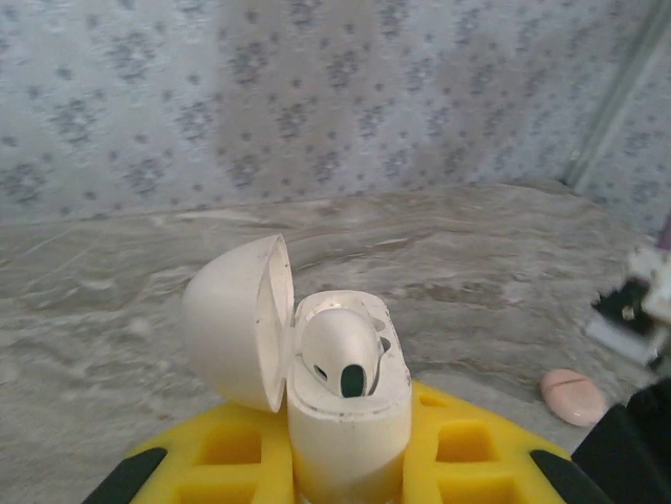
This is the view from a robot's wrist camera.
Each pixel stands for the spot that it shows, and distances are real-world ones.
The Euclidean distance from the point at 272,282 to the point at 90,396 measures 29 cm.
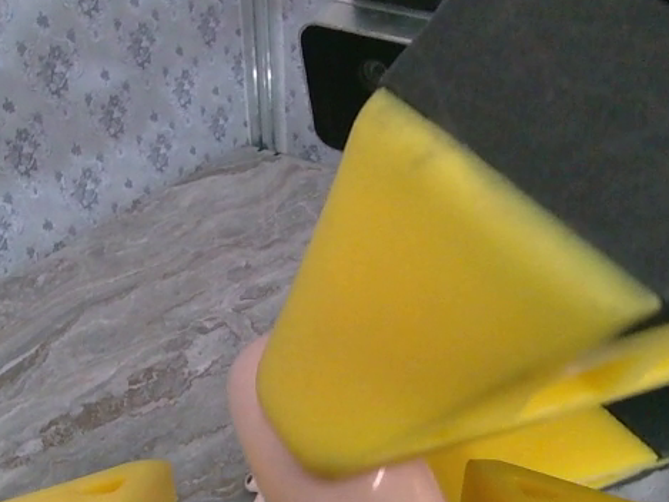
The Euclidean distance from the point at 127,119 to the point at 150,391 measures 35 cm.
